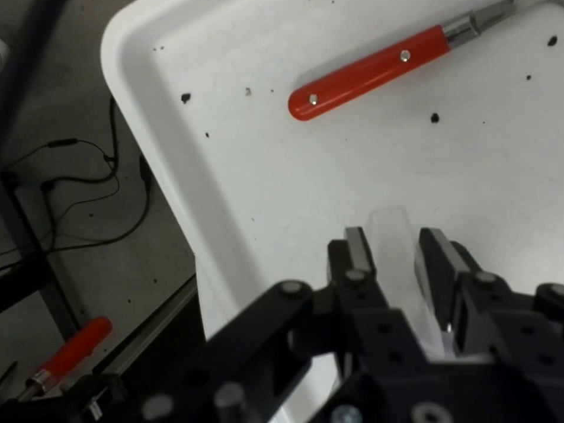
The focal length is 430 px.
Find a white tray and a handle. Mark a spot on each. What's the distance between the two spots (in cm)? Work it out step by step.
White tray: at (552, 186), depth ~ 22.6 cm
Handle: at (360, 77), depth ~ 22.3 cm
Difference in the image plane ~ 11.5 cm
Depth difference = 22.6 - 22.3 = 0.3 cm
Total distance = sqrt(difference in the image plane**2 + depth difference**2) = sqrt(11.5**2 + 0.3**2) = 11.5 cm
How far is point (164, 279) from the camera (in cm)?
138.5
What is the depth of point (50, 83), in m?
1.24
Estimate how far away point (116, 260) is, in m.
1.40
